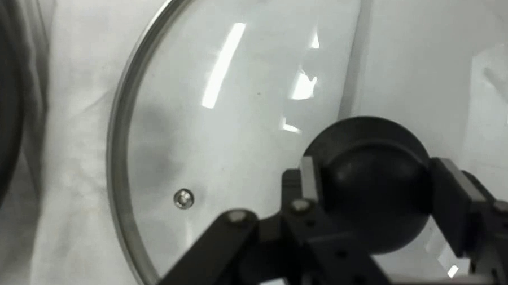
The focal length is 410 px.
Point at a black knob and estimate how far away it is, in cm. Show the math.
Position in the image: (372, 177)
Endpoints: (323, 130), (424, 224)
Apparent span = sqrt((424 - 323)**2 + (224 - 130)**2) = 138 px
Actual span ~ 5.5 cm
Distance = focal length * actual span / apparent span = 410 * 5.5 / 138 = 16.3 cm
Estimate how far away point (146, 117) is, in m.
0.208
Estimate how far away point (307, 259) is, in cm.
10.3
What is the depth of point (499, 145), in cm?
21.3
